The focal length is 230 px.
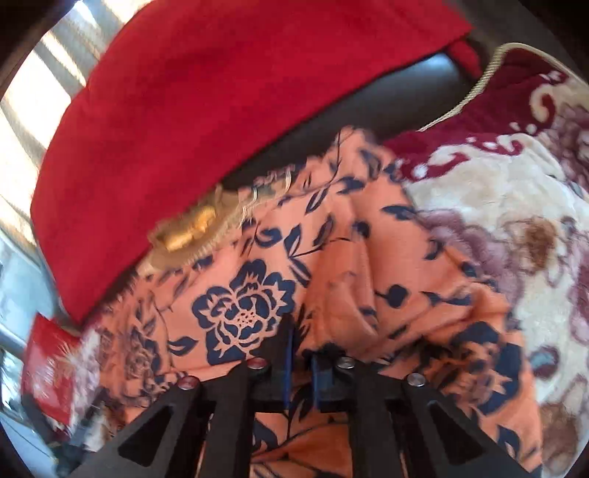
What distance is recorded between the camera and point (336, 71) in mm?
203

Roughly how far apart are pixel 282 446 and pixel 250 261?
0.118 meters

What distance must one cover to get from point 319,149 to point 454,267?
0.721ft

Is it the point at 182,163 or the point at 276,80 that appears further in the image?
the point at 182,163

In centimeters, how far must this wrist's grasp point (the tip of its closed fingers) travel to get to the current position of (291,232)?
5.7

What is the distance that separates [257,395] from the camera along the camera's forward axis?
0.070m

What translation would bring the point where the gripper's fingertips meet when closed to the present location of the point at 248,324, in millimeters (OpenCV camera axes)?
(-31, 3, 4)

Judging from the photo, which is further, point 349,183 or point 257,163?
point 257,163

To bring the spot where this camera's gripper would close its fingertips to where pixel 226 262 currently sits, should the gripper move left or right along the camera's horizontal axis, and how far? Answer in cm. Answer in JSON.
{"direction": "left", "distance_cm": 5.6}

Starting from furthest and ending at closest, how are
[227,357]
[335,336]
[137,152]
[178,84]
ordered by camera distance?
[137,152] > [178,84] > [227,357] > [335,336]

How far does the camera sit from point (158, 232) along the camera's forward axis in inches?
11.34

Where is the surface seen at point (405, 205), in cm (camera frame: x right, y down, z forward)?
(5.9, -2.9, 11.1)

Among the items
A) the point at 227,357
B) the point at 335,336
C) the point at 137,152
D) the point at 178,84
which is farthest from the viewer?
the point at 137,152

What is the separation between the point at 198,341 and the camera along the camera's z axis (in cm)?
14.6

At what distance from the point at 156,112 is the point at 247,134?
0.512ft

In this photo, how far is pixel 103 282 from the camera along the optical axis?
14.97 inches

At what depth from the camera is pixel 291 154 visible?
254 millimetres

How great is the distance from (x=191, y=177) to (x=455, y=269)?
1.034 ft

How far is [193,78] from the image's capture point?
21.0cm

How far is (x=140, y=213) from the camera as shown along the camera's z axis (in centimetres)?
30.4

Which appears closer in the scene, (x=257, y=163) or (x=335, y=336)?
(x=335, y=336)

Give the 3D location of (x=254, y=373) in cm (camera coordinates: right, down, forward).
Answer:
(-1.6, 4.3, 7.6)

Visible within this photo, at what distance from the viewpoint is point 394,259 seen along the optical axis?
9.8 cm

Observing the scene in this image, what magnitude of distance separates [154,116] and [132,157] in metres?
0.076

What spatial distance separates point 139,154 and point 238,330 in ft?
1.052

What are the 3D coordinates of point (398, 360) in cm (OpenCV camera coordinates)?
(4.4, 4.4, 8.5)

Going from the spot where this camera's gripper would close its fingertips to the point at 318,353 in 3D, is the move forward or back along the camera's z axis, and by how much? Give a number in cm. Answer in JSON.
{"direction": "back", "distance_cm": 3.7}
